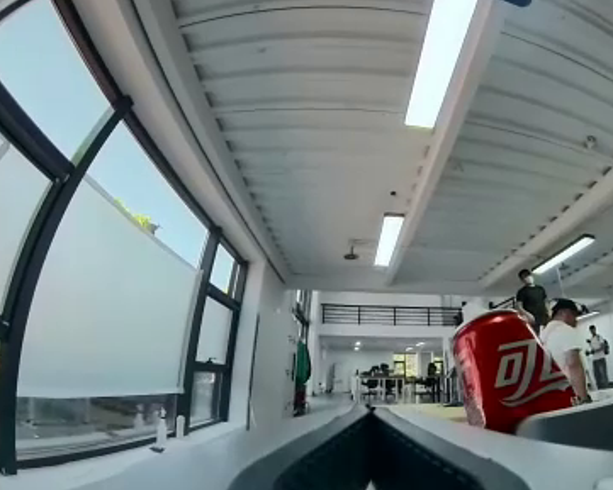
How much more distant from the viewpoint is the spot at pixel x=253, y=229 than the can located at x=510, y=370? 3.1m
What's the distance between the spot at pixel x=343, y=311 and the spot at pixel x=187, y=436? 3.7m
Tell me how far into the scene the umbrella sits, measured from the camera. No umbrella in view
